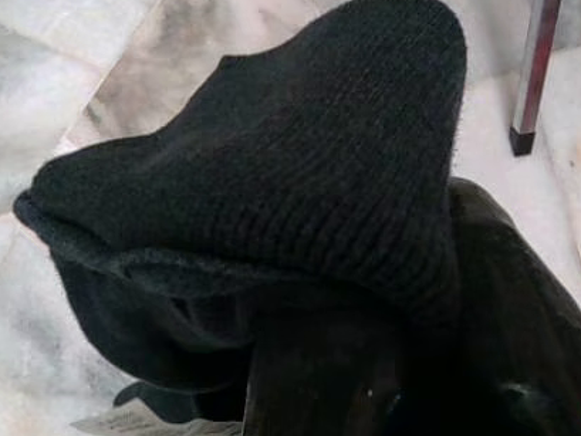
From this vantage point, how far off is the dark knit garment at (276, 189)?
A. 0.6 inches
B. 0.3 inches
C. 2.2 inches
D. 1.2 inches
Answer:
C.
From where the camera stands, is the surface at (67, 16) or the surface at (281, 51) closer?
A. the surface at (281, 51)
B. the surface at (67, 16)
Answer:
A.
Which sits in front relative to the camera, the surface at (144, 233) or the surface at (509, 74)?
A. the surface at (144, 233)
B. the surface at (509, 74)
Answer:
A.
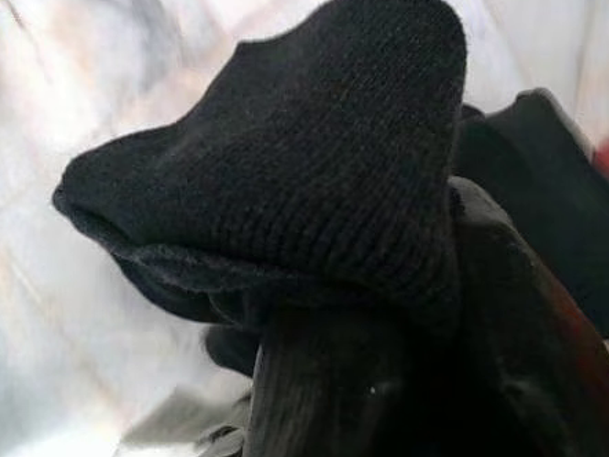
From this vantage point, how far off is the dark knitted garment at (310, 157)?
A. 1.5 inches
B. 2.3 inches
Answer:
B.
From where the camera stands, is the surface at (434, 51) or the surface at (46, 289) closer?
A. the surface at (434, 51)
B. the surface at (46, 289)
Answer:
A.
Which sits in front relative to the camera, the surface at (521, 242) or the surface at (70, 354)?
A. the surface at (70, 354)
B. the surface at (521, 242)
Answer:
B.
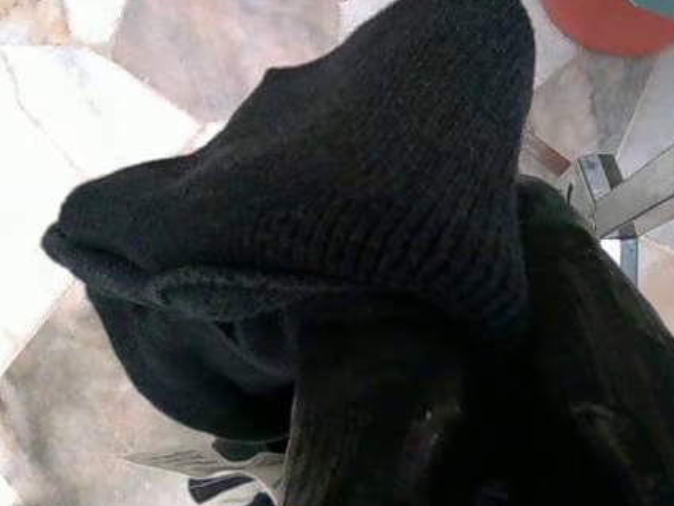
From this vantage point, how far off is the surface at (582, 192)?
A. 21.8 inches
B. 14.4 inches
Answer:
B.
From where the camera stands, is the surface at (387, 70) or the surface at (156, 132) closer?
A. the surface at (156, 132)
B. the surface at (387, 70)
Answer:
B.
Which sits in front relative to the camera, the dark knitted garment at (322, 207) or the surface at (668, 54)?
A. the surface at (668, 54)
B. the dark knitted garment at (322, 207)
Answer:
B.
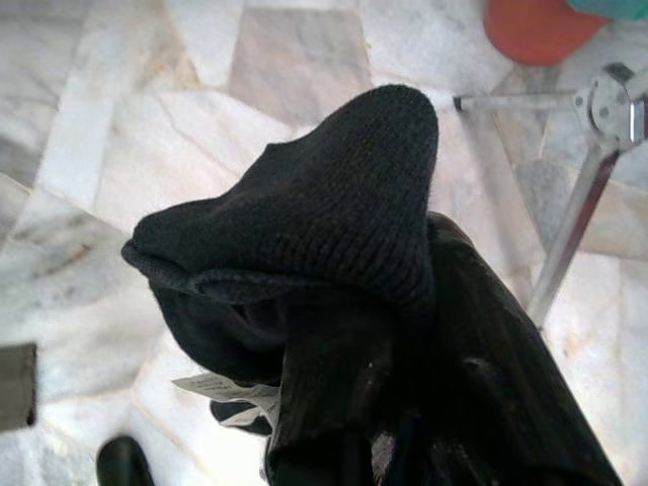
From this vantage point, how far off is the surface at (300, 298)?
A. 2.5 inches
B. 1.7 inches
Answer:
A.
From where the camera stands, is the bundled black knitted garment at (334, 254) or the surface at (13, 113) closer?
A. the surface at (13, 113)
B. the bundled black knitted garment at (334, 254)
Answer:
B.
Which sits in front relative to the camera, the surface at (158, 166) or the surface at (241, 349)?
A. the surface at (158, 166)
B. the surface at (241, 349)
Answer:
B.
